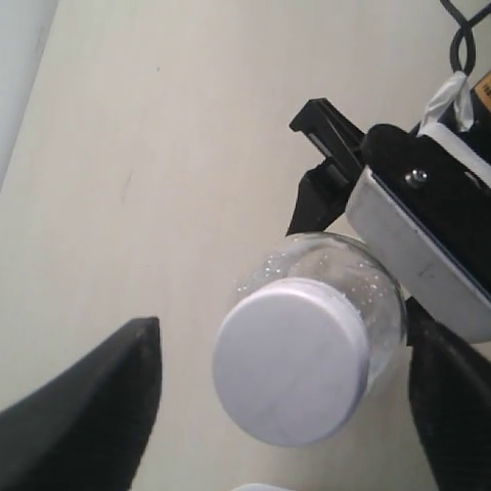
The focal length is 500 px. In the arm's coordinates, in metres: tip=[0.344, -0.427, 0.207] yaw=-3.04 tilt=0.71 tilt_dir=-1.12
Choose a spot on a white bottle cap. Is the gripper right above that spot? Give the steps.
White bottle cap: pixel (288, 364)
Where the gripper would land: (304, 358)
Offset right in the image ≈ -0.004 m
Offset up in the image ≈ -0.002 m
Image right, in the arm's axes = (cos(yaw), sin(yaw)) = (cos(-3.04), sin(-3.04)) = (-0.995, -0.101)
Image up, in the arm's axes = (-sin(yaw), cos(yaw)) = (0.101, -0.995)
Move = offset right · image right + offset up · image up = -0.004 · (-0.995, -0.101) + (-0.002) · (0.101, -0.995) = (0.004, 0.002) m
Target = tip + move = (0.344, -0.427) + (0.004, 0.002) = (0.348, -0.425) m
Length of the move = √(0.004² + 0.002²) = 0.004 m
Lined up (within 0.02 m)? 0.004 < 0.02, so yes
